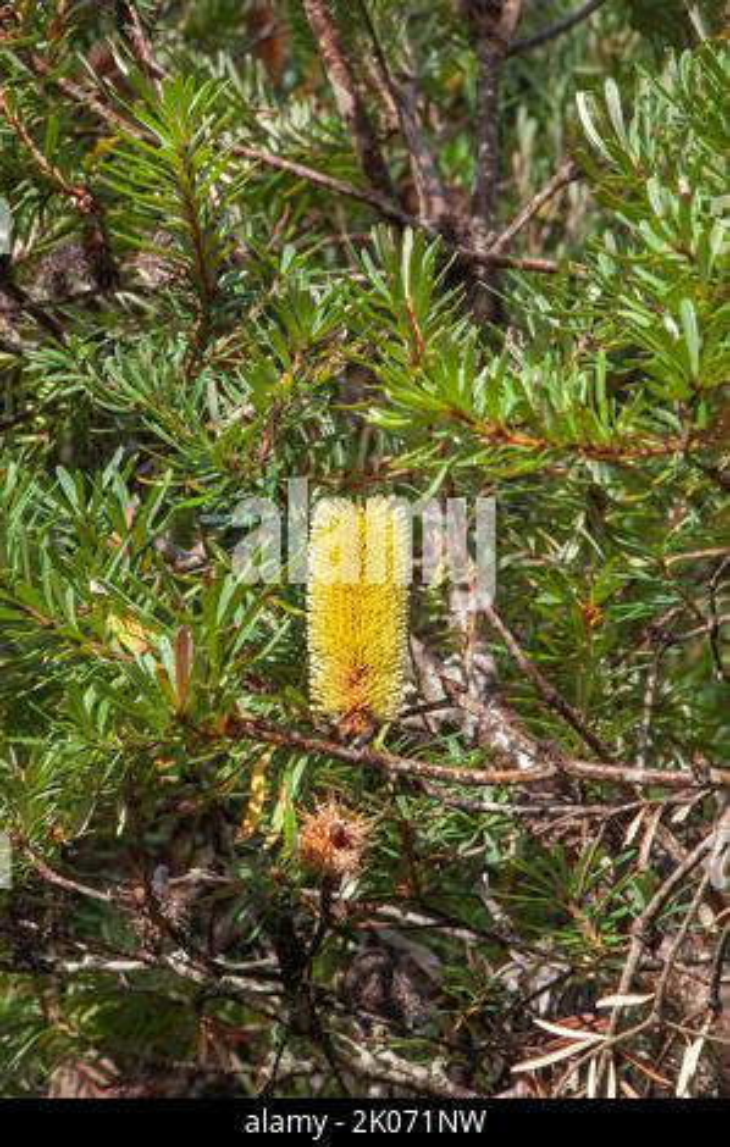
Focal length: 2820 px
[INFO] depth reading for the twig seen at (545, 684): 1.8 m.
